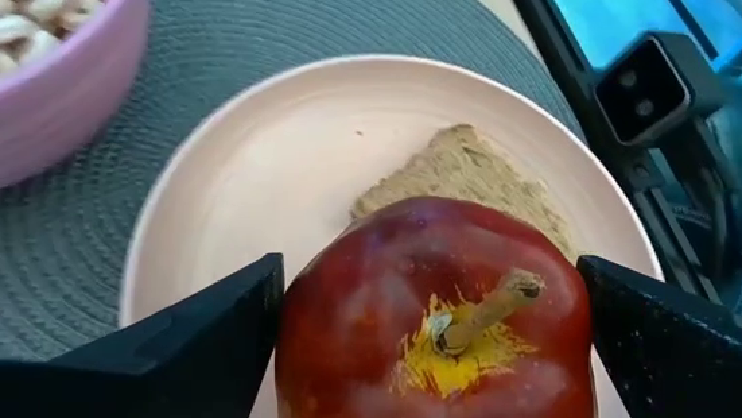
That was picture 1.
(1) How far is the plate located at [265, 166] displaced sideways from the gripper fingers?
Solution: Left 61 mm
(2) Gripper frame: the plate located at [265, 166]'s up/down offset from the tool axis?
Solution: Up 6 mm
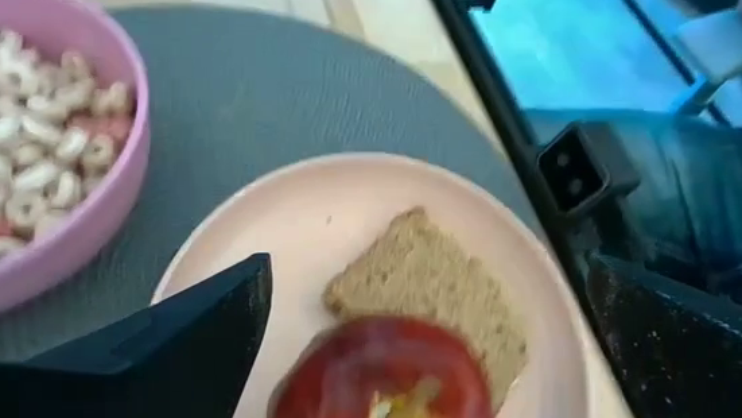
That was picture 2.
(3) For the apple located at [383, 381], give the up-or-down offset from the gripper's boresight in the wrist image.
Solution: Down 36 mm
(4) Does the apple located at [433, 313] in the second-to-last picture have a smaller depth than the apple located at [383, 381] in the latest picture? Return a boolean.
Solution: True
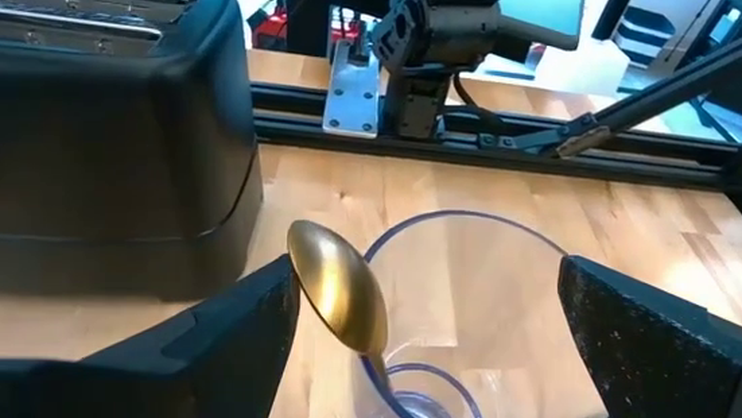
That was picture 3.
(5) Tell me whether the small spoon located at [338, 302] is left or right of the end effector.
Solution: Left
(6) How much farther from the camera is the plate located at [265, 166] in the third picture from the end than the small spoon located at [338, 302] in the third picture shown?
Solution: 76 mm
